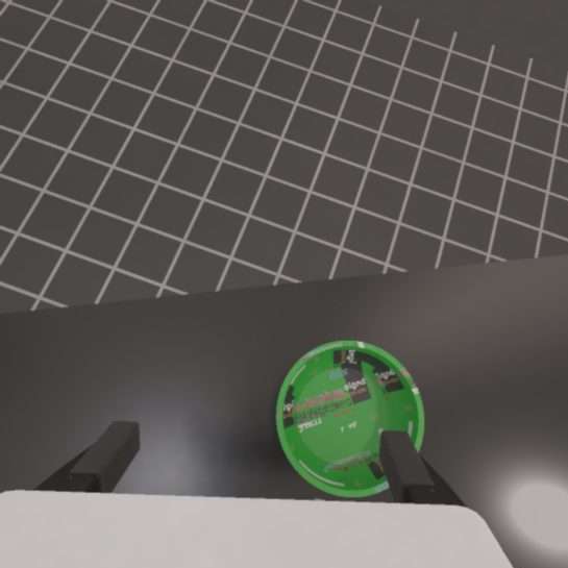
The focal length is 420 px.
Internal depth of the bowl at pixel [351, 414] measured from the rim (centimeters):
2
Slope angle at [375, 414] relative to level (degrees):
0
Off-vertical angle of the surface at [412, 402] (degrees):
13
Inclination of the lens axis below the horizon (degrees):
72
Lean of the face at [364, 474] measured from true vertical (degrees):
33
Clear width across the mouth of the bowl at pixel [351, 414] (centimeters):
8
